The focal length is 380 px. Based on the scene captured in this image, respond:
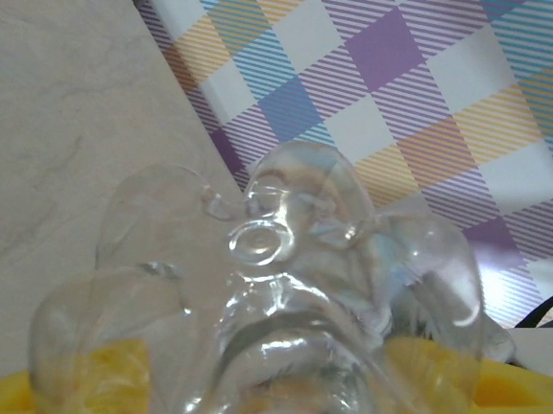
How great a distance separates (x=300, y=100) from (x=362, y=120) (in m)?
0.110

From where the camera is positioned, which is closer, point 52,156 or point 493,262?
point 52,156

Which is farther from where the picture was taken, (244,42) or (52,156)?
(244,42)

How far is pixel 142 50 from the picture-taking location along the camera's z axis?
0.584 meters

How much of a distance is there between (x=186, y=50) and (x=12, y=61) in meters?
0.344

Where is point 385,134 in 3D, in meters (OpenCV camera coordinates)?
(0.174, -0.116, 0.611)

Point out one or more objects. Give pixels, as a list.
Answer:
- clear bottle (276, 270)

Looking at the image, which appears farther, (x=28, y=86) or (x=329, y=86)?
(x=329, y=86)

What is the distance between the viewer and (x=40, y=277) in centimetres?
32.7

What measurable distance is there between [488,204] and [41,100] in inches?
24.46

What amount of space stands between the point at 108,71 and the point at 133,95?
0.044 m

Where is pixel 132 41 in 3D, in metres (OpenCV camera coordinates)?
(-0.221, -0.254, 0.570)

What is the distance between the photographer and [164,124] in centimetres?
55.6

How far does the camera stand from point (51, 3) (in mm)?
467

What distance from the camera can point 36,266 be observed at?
12.91 inches

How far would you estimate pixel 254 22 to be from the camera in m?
0.627

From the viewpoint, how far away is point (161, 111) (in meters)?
0.562

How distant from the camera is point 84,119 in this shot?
1.432ft
